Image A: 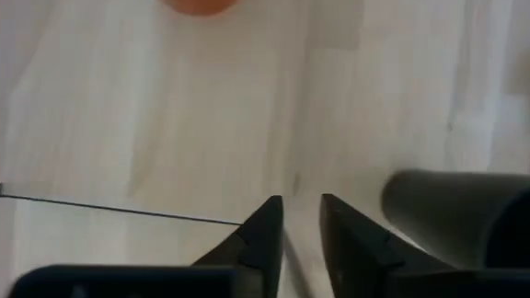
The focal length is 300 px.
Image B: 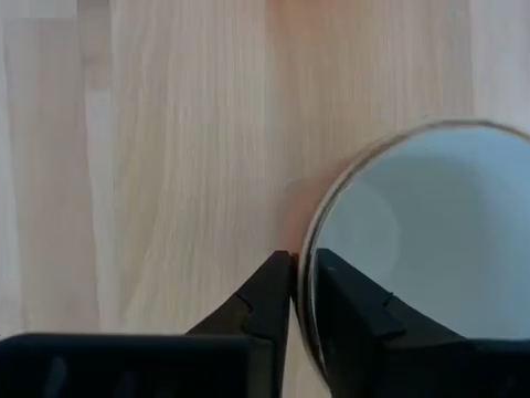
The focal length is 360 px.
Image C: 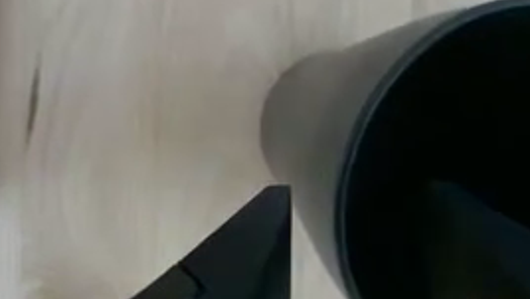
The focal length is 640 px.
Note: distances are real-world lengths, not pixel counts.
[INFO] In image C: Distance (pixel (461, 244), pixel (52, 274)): 190 millimeters
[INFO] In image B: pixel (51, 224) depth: 249 millimeters
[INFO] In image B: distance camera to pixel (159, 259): 211 millimeters
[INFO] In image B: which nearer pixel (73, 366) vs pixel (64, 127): pixel (73, 366)
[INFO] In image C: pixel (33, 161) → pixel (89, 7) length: 59 millimeters
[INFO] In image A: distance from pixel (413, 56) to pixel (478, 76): 71 millimeters
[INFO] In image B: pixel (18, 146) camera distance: 248 millimeters
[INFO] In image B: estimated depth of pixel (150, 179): 211 millimeters
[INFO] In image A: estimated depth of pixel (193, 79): 263 millimeters
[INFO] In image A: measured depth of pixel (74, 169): 252 millimeters
